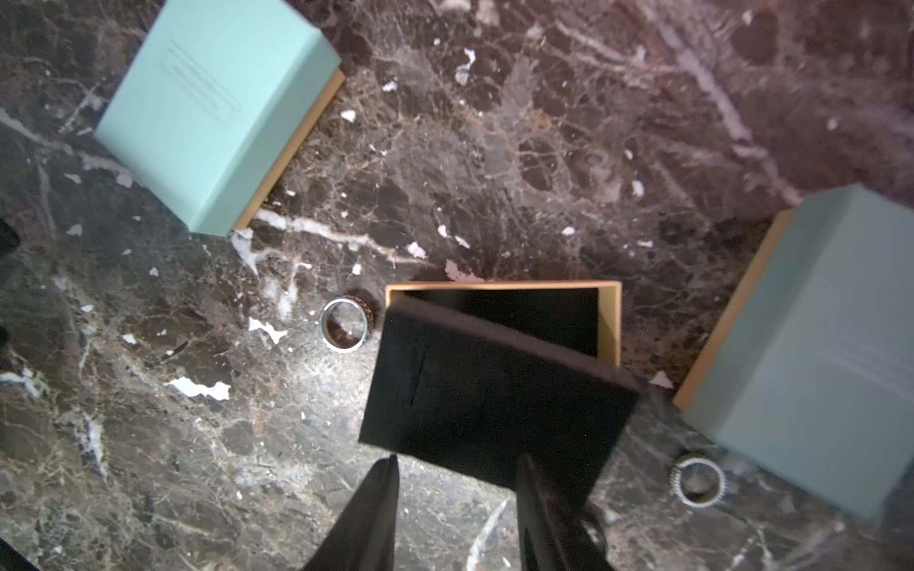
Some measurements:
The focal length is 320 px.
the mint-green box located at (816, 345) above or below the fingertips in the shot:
Above
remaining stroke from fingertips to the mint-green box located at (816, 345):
1.5 centimeters
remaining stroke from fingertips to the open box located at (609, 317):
3.4 centimeters
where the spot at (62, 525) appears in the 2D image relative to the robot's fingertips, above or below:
Below
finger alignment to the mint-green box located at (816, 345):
Right 10.5 centimeters; up 3.4 centimeters
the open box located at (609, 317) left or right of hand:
Right
